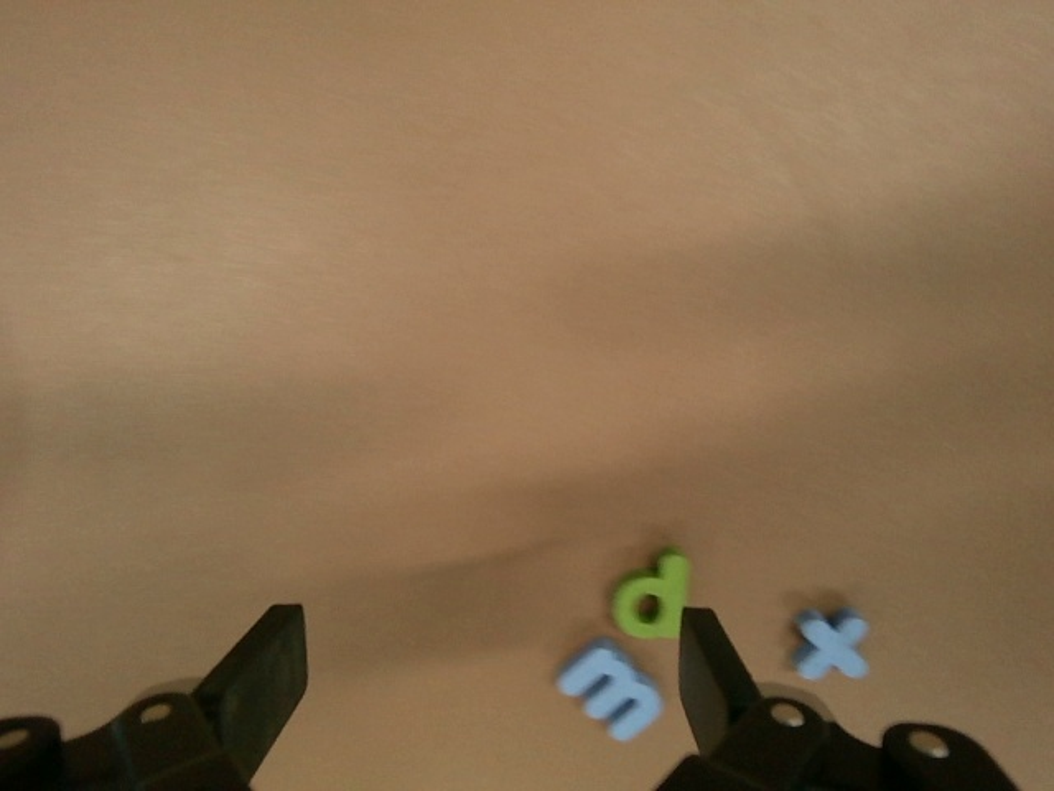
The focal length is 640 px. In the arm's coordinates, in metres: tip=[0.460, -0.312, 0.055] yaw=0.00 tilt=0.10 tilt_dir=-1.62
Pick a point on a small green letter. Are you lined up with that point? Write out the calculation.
Small green letter: at (656, 618)
Spot straight below the gripper: (504, 544)
Gap right in the picture: about 0.053 m
Gap up in the picture: about -0.028 m
Picture right, in the arm's axes = (cos(yaw), sin(yaw)) = (cos(0.00), sin(0.00)) = (1.000, 0.000)
Picture up, in the arm's axes = (-sin(yaw), cos(yaw)) = (0.000, 1.000)
Move = gap right * picture right + gap up * picture up = 0.053 * (1.000, 0.000) + (-0.028) * (0.000, 1.000) = (0.053, -0.028) m
New position = tip + move = (0.460, -0.312) + (0.053, -0.028) = (0.513, -0.340) m
Distance to move = sqrt(0.053^2 + (-0.028)^2) = 0.060 m
Lined up (within 0.02 m)? 0.060 >= 0.02, so no
